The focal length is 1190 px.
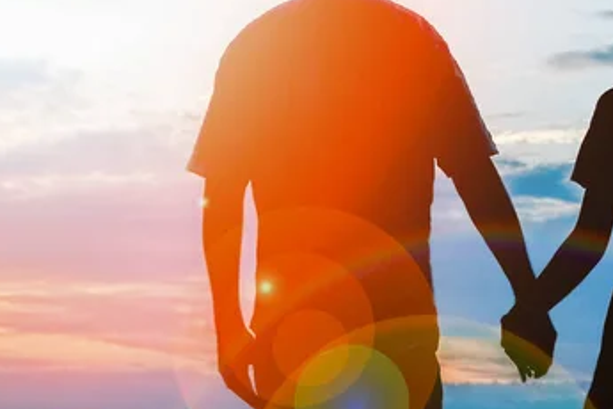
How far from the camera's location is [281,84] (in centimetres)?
509

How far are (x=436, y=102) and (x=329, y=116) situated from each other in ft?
1.59

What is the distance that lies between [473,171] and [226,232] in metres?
1.12

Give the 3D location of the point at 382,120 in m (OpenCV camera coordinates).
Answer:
(0.32, -0.35, 4.92)

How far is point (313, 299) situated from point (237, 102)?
1.02 m

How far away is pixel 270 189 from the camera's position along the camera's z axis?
497 cm

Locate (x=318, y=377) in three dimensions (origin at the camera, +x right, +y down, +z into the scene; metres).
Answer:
(0.05, 0.69, 4.73)

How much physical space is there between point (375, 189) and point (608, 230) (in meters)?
1.25

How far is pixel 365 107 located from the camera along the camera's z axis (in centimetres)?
493

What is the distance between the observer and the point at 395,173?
4.82 meters

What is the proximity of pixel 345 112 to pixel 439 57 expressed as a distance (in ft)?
1.73

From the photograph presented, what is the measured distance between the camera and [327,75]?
500 cm

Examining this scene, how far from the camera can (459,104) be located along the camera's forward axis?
5.10 m

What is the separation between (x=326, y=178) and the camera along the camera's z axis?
4.82 meters

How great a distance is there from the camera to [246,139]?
519 cm

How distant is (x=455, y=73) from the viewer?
203 inches

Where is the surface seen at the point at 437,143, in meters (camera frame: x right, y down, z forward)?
(0.56, -0.26, 5.05)

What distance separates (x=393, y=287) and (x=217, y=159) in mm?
1079
